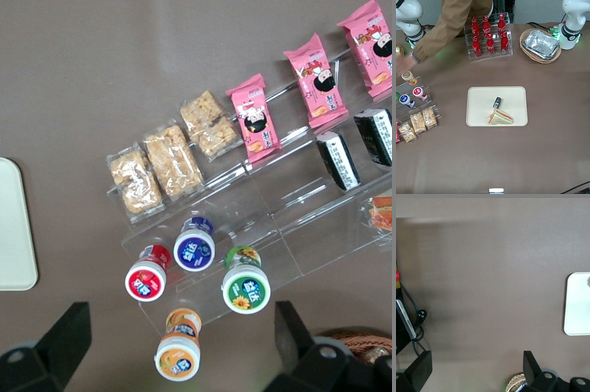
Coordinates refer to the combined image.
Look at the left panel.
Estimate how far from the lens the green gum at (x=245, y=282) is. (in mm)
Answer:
From where the picture was taken, the green gum at (x=245, y=282) is about 355mm away.
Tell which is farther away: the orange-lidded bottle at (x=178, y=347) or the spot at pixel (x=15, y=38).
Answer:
Comparing the spot at pixel (x=15, y=38) and the orange-lidded bottle at (x=178, y=347), the more distant object is the spot at pixel (x=15, y=38).
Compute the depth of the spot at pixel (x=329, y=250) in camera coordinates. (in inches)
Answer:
The distance from the camera to the spot at pixel (x=329, y=250) is 22.8in.
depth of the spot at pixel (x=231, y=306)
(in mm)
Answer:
The range from the camera to the spot at pixel (x=231, y=306) is 364mm.
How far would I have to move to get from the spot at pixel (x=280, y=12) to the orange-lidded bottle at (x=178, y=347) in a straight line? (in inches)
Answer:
The direct distance between the spot at pixel (x=280, y=12) and the orange-lidded bottle at (x=178, y=347) works out to 20.3in.
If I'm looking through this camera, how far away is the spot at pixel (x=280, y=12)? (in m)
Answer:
From where the picture was taken, the spot at pixel (x=280, y=12) is about 0.497m away.
